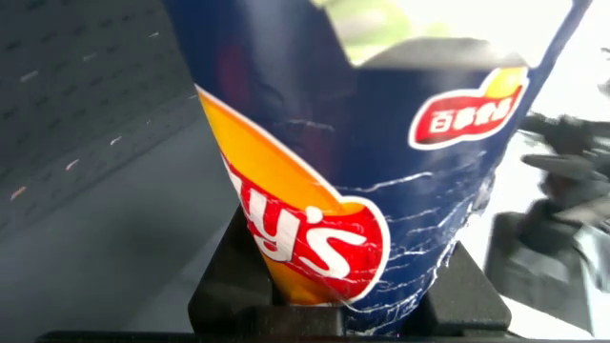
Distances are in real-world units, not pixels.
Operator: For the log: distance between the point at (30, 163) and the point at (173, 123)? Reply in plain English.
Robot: A straight line from the point at (30, 163) to the point at (173, 123) would be 0.172 m long.
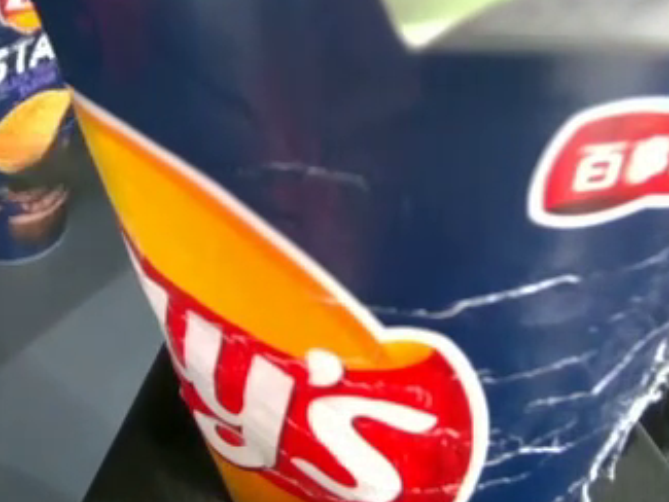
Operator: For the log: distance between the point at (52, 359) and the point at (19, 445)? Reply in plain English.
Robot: A straight line from the point at (52, 359) to the point at (19, 445) would be 0.049 m long.
